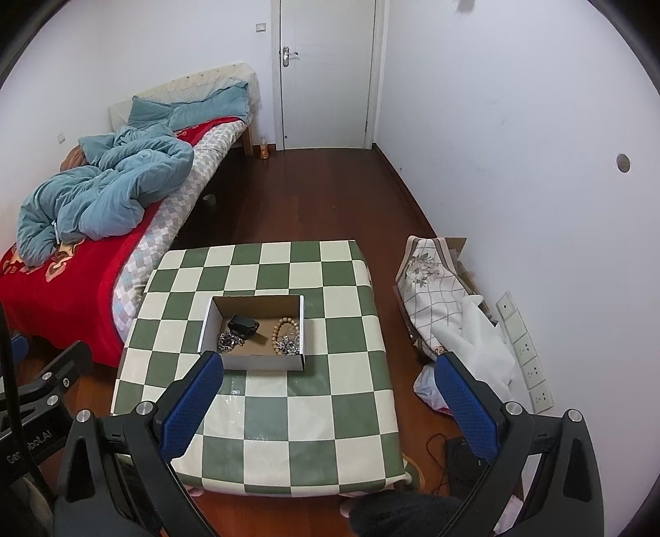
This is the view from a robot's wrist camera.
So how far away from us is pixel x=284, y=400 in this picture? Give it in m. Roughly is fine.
0.40

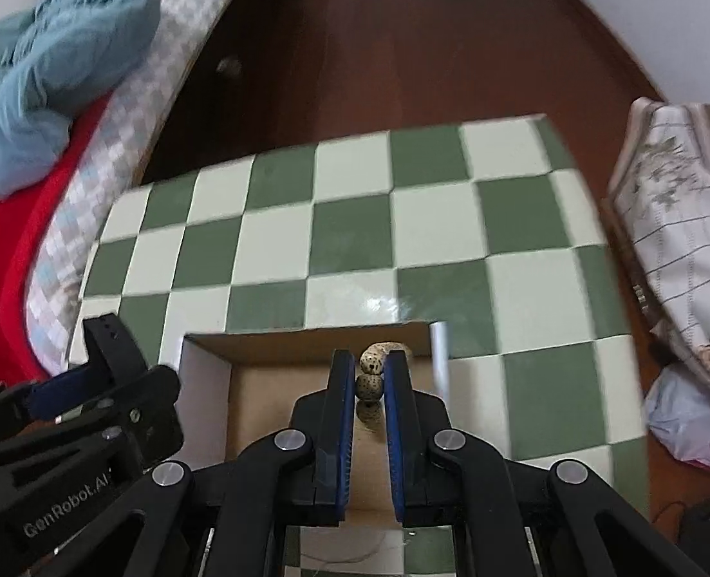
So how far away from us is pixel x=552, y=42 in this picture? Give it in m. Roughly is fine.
1.03

